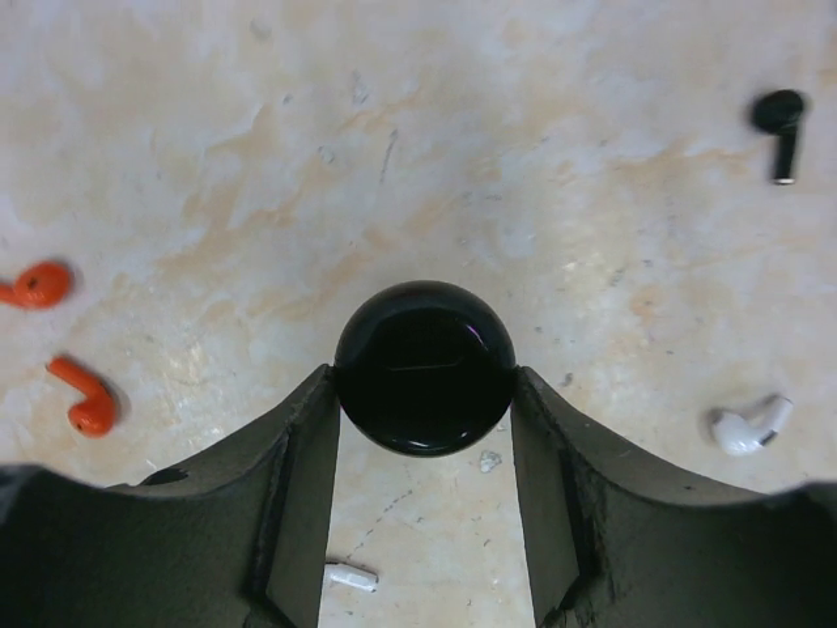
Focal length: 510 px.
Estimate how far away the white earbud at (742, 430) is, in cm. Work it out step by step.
True size ≈ 2.8 cm
Edges: (715, 438), (787, 418)
Size in pixels = √((787 - 715)² + (438 - 418)²) = 75 px
Distance from the camera = focal length × true size / size in pixels = 510 × 2.8 / 75 = 19.0 cm
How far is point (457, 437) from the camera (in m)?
0.134
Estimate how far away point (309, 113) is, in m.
0.180
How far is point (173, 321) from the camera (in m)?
0.186
